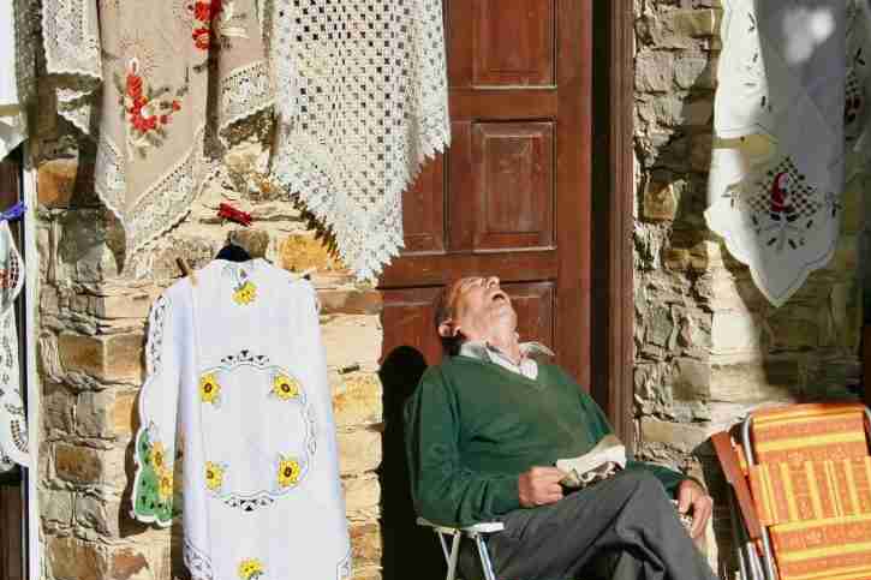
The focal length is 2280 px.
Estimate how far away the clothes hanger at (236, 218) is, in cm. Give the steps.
Edges: (234, 205), (233, 261)
True size ≈ 15.4 cm
Size in pixels = √((234 - 233)² + (261 - 205)²) = 56 px
Distance from the camera = focal length · true size / size in pixels = 2280 · 15.4 / 56 = 627.0 cm
